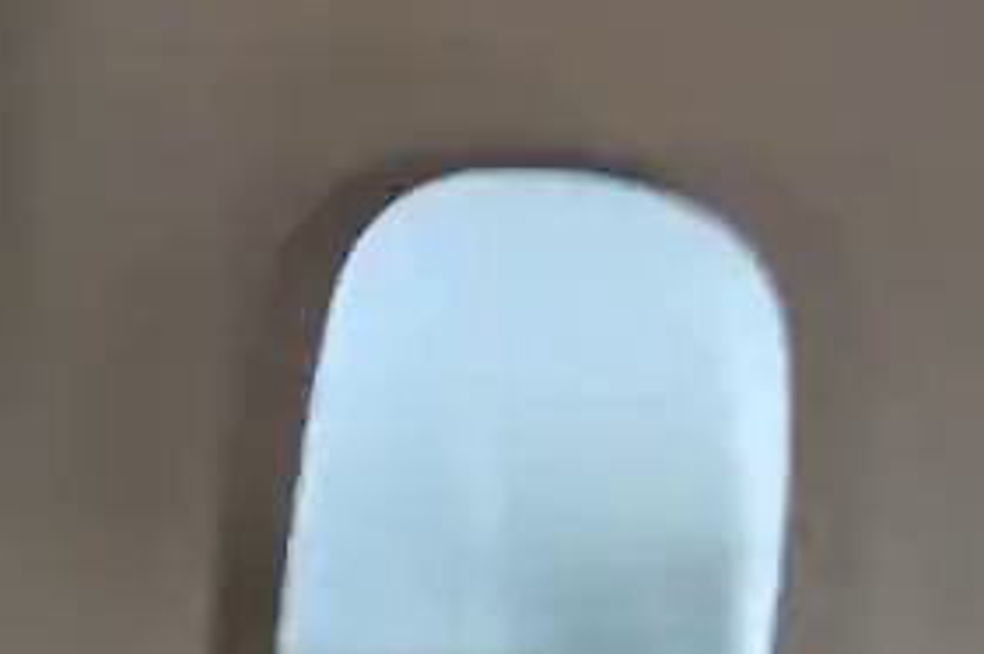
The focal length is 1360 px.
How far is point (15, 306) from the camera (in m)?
0.180
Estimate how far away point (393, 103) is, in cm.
18.1
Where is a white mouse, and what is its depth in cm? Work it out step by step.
Position in the image: (548, 445)
Opposite edges: (283, 586), (770, 643)
Size in the image = √((770 - 283)² + (643 - 586)²) = 490 px
Real size ≈ 6.0 cm
Distance from the camera = focal length × real size / size in the image = 1360 × 6.0 / 490 = 16.7 cm
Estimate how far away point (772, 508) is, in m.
0.168
